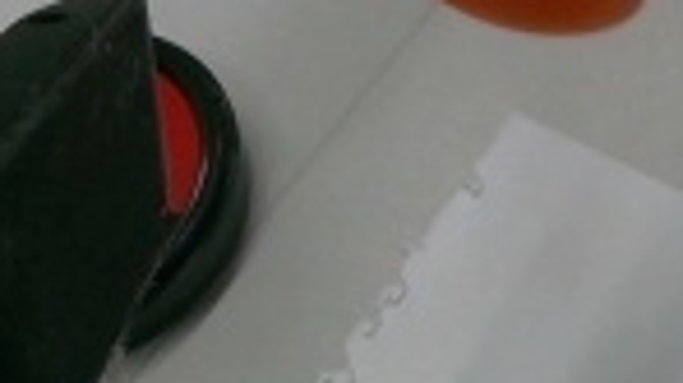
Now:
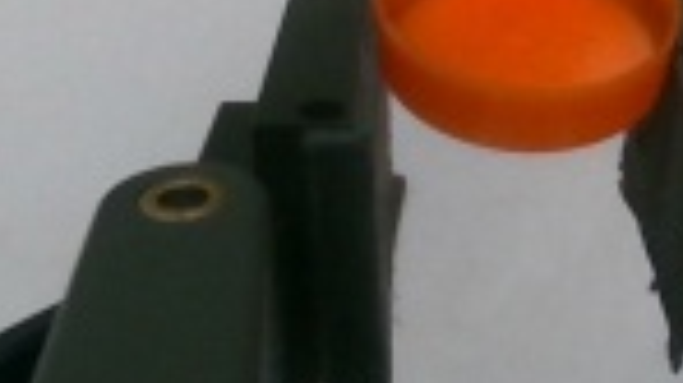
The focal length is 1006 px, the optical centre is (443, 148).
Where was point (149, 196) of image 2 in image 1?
on the gripper
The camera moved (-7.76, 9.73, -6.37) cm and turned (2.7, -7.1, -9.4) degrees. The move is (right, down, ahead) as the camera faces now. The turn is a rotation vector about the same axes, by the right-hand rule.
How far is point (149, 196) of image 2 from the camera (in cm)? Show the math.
Same point in image 1: it moves with the camera, so can't triangulate
Depth ≈ 7.8 cm
